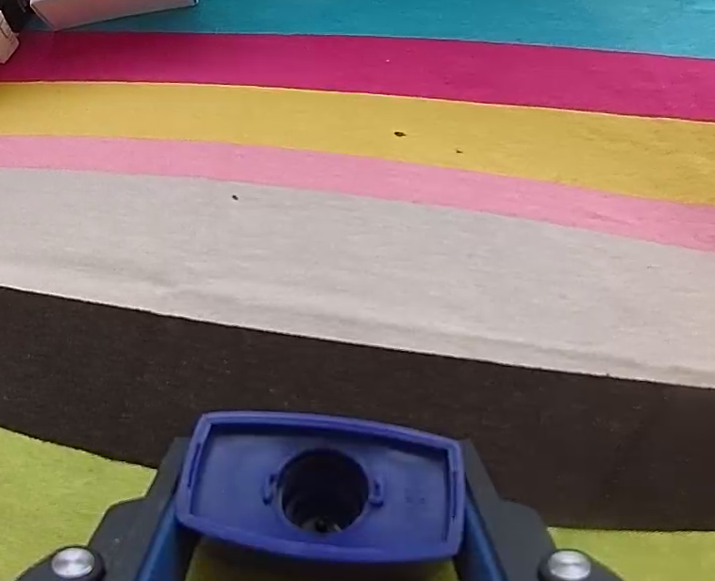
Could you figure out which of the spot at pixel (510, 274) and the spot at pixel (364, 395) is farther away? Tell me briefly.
It's the spot at pixel (510, 274).

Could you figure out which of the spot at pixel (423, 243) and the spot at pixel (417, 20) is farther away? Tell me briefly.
It's the spot at pixel (417, 20).

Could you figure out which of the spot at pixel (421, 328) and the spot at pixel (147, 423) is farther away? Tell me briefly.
It's the spot at pixel (421, 328).

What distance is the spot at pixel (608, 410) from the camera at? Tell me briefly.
About 14.8 cm.

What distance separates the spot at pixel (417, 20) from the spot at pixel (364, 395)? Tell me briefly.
My estimate is 19.3 cm.

